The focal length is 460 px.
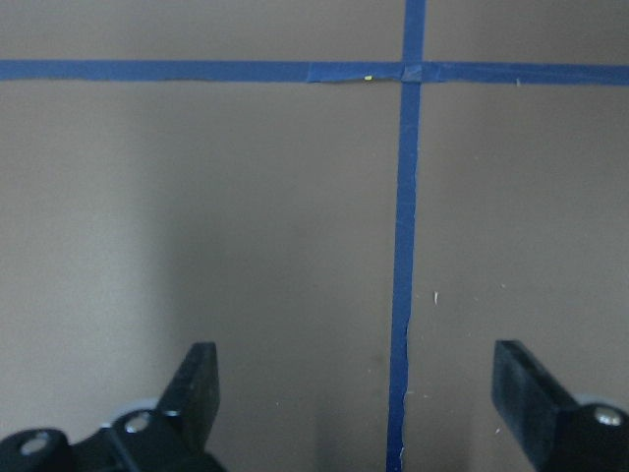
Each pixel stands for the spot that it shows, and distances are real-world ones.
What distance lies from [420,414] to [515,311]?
7.6 centimetres

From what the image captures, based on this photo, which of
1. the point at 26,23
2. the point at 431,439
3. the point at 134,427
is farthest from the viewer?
the point at 431,439

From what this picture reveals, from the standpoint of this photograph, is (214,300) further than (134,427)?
Yes

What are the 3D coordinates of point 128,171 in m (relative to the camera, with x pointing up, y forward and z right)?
(0.031, 0.227, -0.096)

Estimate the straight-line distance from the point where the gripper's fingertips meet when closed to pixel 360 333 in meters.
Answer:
0.084

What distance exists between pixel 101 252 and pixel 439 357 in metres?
0.184

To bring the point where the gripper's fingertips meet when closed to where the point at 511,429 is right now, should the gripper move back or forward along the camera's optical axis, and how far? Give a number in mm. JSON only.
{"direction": "back", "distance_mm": 29}

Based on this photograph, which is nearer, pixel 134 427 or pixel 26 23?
pixel 134 427

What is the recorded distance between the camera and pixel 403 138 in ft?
0.749

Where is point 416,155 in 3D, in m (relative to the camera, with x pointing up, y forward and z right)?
(0.039, 0.230, 0.047)

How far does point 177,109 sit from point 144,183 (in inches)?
1.56

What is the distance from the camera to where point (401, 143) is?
8.99 inches

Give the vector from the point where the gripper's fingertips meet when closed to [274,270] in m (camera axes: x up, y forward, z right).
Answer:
(0.020, 0.077, -0.036)

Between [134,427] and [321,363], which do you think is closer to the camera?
[134,427]

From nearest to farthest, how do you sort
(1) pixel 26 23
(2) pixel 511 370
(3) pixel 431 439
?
(2) pixel 511 370
(1) pixel 26 23
(3) pixel 431 439

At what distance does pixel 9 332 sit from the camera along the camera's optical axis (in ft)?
0.776

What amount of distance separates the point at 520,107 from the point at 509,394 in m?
0.153

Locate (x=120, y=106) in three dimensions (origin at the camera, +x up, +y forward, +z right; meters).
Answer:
(0.062, 0.222, -0.098)

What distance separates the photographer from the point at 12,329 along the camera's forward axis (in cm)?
23.6

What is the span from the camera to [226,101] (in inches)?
8.79

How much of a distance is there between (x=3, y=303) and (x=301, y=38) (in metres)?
0.201

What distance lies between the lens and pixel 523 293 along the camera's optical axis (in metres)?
0.241

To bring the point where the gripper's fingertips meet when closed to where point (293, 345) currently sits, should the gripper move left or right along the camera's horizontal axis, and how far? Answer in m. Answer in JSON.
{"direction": "left", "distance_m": 0.027}

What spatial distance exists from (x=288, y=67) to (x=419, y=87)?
0.064m

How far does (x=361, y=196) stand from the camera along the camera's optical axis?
232 mm

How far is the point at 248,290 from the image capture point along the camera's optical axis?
237mm

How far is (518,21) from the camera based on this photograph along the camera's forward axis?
0.222m
